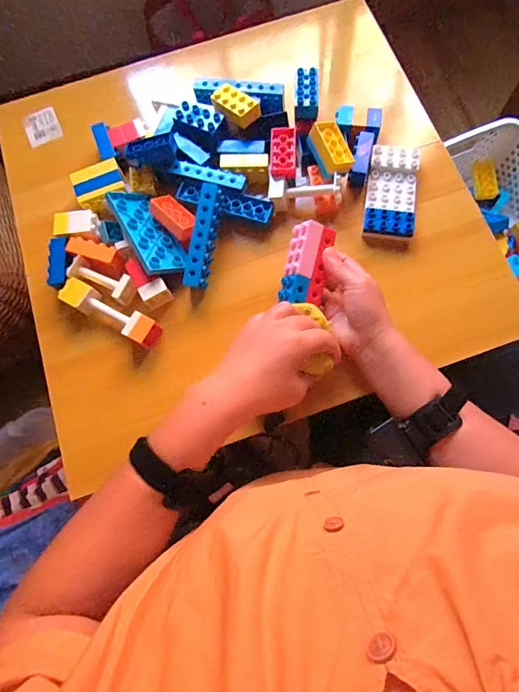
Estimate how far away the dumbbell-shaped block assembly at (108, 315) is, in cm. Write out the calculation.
Edges: (62, 288), (159, 340)
Actual span ≈ 13.6 cm
Apparent span = √((159 − 62)² + (340 − 288)²) = 110 px
Focal length ≈ 400 px
Depth = focal length × actual span / apparent span = 400 × 13.6 / 110 = 49.5 cm
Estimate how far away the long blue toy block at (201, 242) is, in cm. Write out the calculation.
Edges: (214, 184), (193, 288)
Actual span ≈ 13.2 cm
Apparent span = √((214 − 193)² + (288 − 184)²) = 106 px
Depth = focal length × actual span / apparent span = 400 × 13.2 / 106 = 49.8 cm
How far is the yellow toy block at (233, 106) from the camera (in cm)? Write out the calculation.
Edges: (218, 88), (255, 121)
Actual span ≈ 6.5 cm
Apparent span = √((255 − 218)² + (121 − 88)²) = 50 px
Depth = focal length × actual span / apparent span = 400 × 6.5 / 50 = 52.0 cm
